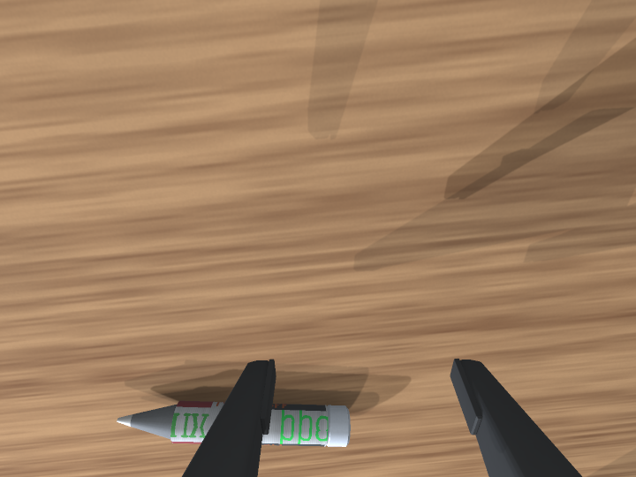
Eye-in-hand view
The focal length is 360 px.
What's the left-right and up-down distance between where the gripper is pointing and the marker? (in cm) 2.7 cm left, then 5.7 cm down
the move, not forward, that aims the claw at point (131, 117)? (in cm) 6.3 cm left, then 6.0 cm up
How far is point (473, 111) from where the fingertips are? (in cm) 7.7 cm
Please estimate the fingertips' distance from point (610, 173). (in cm) 9.6 cm
